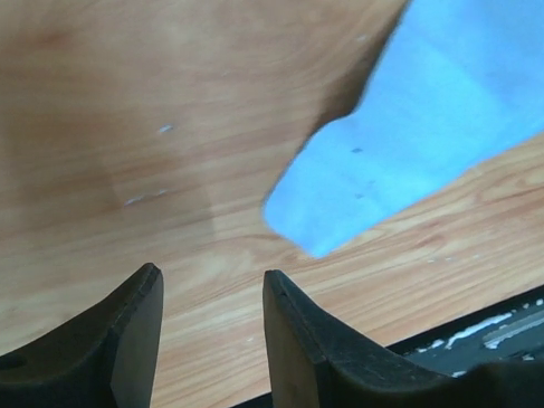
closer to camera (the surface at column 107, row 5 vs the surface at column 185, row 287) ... surface at column 107, row 5
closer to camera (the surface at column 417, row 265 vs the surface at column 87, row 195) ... surface at column 87, row 195
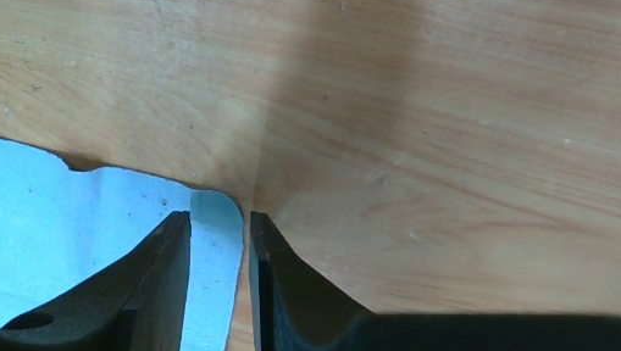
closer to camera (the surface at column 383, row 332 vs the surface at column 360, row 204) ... surface at column 383, row 332
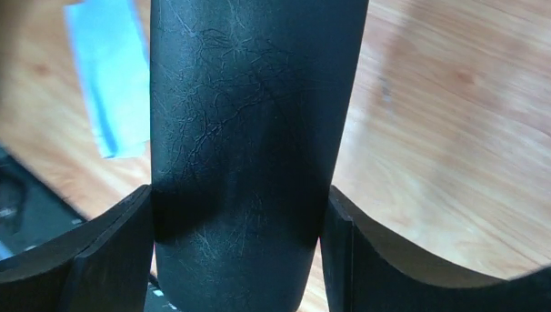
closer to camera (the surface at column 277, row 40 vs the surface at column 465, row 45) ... surface at column 277, row 40
